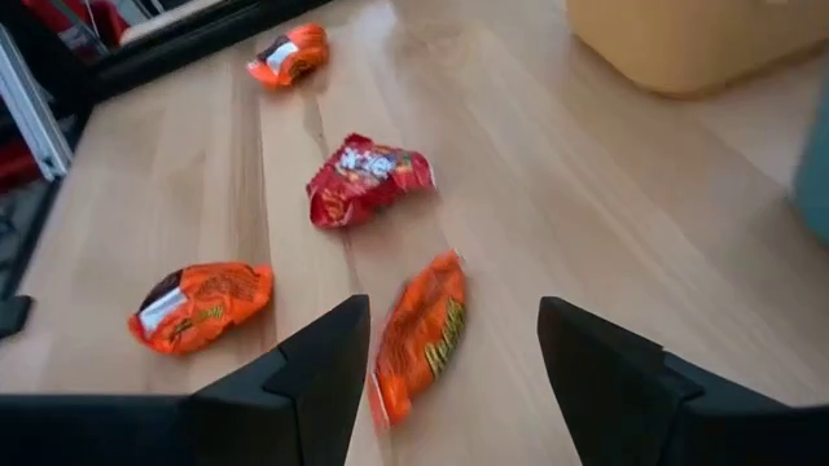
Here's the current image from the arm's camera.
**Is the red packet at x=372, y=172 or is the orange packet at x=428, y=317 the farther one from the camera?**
The red packet

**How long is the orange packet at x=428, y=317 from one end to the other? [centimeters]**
7.8 cm

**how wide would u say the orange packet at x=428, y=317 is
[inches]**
1.2 in

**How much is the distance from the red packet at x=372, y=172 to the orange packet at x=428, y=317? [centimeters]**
8.8 cm

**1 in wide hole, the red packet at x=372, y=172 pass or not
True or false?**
False

